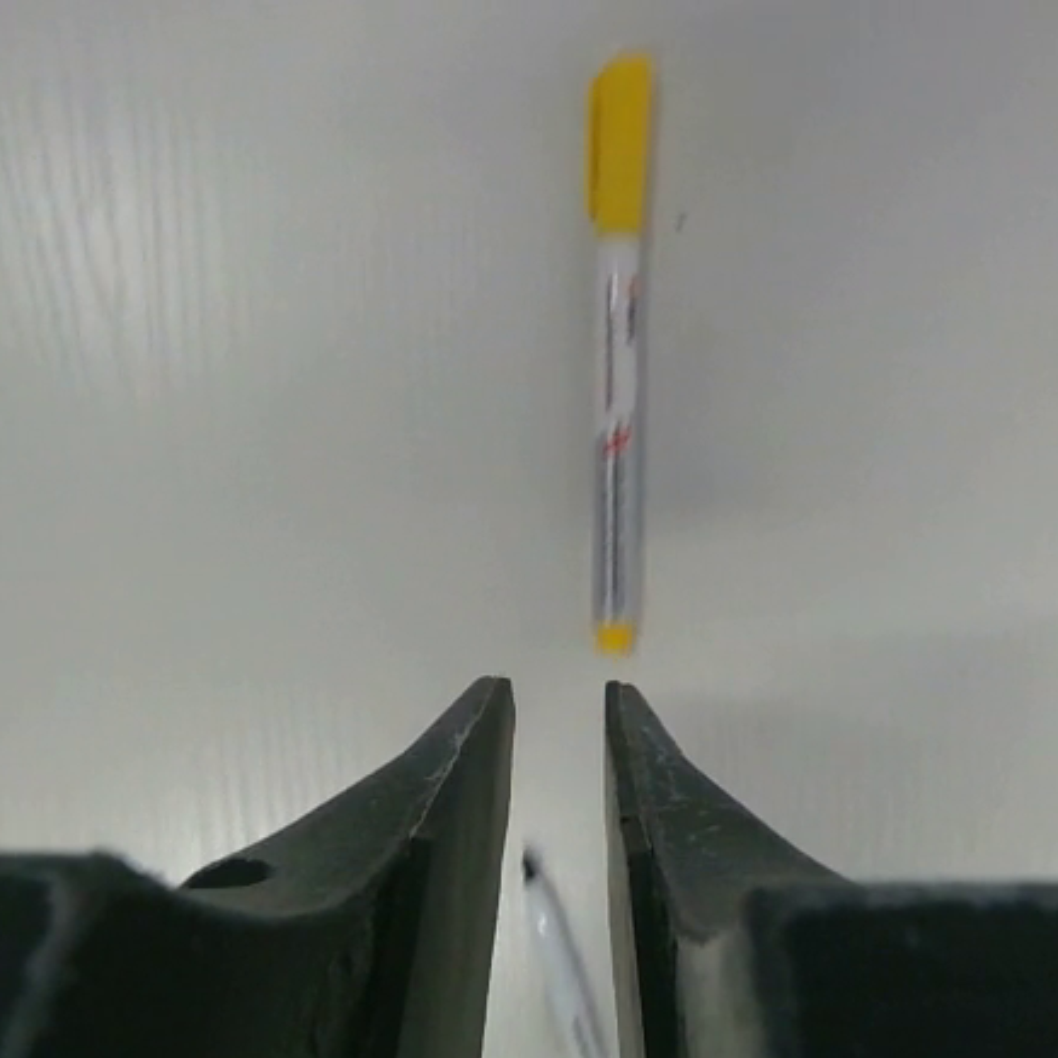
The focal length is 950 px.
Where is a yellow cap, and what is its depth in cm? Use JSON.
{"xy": [623, 90], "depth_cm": 22.3}
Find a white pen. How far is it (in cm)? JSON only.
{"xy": [567, 993], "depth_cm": 25.4}
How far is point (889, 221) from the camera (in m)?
0.238
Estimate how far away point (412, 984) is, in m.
0.063
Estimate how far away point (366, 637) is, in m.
0.237
